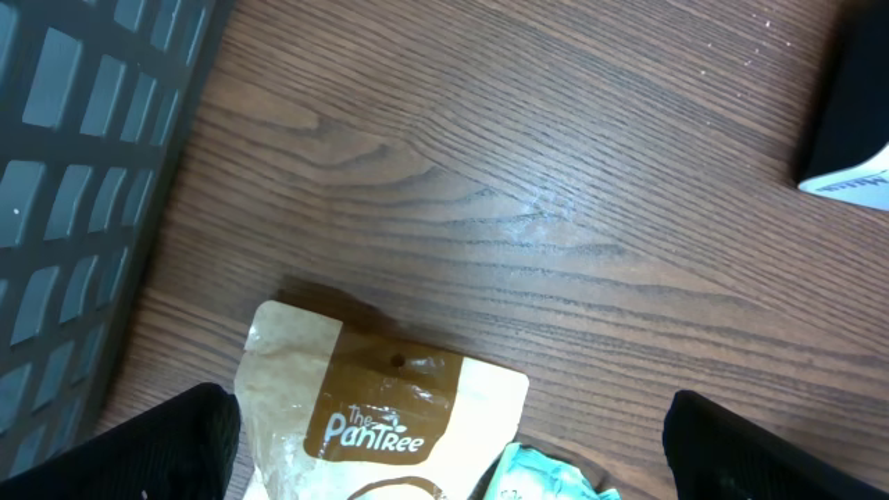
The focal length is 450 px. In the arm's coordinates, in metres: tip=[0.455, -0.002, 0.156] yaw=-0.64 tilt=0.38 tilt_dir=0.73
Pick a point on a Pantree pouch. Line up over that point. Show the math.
Pantree pouch: at (381, 415)
Going straight down, the gripper lands at: (422, 287)
Error right in the image ≈ -0.021 m
Error up in the image ≈ -0.061 m
Image right, in the arm's axes = (cos(yaw), sin(yaw)) = (cos(-0.64), sin(-0.64)) = (0.802, -0.597)
Image up, in the arm's axes = (-sin(yaw), cos(yaw)) = (0.597, 0.802)
Move = error right × image right + error up × image up = -0.021 × (0.802, -0.597) + (-0.061) × (0.597, 0.802) = (-0.053, -0.036) m
Goal = tip + move = (0.455, -0.002) + (-0.053, -0.036) = (0.402, -0.038) m
Distance to move = √((-0.053)² + (-0.036)²) = 0.064 m
Lined up already (within 0.02 m)? 0.064 ≥ 0.02, so no
